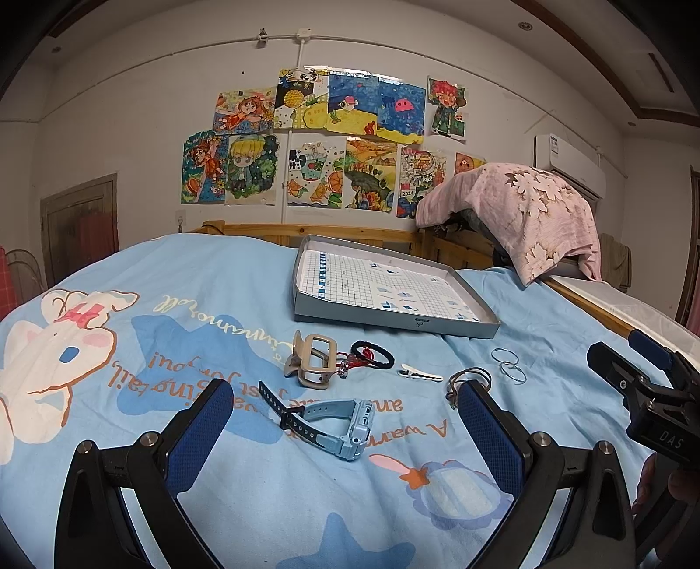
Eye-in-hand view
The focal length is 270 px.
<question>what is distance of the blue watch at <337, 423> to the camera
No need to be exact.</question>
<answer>9 in.</answer>
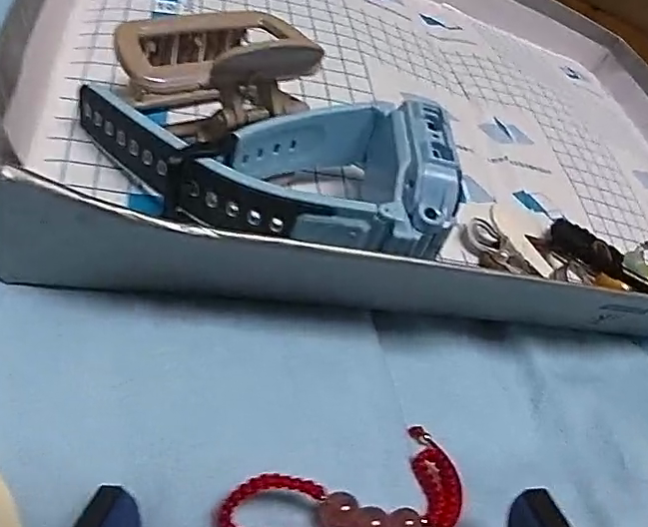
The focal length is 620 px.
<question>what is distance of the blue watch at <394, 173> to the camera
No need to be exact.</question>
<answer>6 in.</answer>
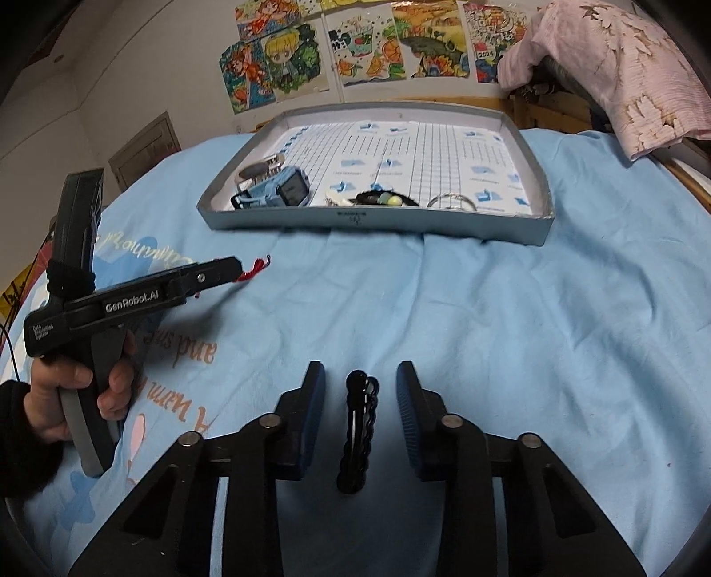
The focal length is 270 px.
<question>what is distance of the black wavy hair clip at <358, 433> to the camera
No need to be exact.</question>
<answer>4 in.</answer>
